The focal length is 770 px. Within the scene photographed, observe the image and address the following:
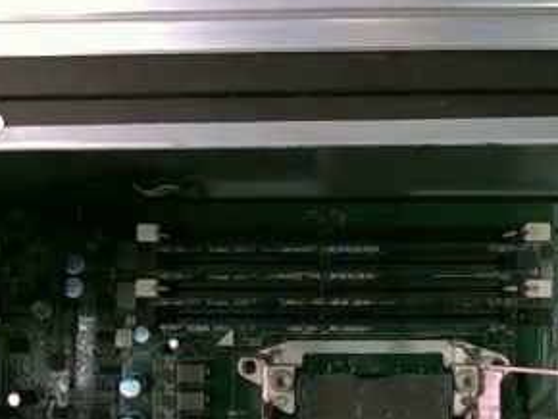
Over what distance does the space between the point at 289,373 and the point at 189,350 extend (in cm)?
4.0

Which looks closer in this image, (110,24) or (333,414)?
(333,414)

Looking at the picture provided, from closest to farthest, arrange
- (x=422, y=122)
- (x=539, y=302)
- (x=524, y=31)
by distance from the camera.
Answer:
(x=422, y=122)
(x=539, y=302)
(x=524, y=31)

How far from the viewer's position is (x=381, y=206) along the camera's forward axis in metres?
0.293

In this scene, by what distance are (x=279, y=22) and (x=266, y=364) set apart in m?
0.146

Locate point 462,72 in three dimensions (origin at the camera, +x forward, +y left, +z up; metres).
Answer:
(0.146, -0.035, 0.026)

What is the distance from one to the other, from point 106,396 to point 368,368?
0.101 metres

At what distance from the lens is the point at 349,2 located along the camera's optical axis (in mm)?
329

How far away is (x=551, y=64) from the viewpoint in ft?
0.474

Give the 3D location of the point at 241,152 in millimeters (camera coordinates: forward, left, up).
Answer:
(154, 7, 11)

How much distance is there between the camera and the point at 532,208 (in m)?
0.287

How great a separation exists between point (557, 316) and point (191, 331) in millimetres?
140

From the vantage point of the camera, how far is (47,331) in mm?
299

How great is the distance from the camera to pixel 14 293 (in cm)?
30.2

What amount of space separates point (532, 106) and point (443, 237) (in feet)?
0.485

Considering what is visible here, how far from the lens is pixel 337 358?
0.942 feet

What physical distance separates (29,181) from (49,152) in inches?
4.52

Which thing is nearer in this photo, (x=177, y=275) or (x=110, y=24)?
(x=177, y=275)

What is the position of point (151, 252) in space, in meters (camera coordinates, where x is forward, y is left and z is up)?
(0.286, 0.047, -0.016)

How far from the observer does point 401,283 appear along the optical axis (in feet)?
0.945

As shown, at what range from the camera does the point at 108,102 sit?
152mm

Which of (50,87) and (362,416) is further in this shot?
(362,416)

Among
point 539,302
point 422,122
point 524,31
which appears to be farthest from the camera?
point 524,31
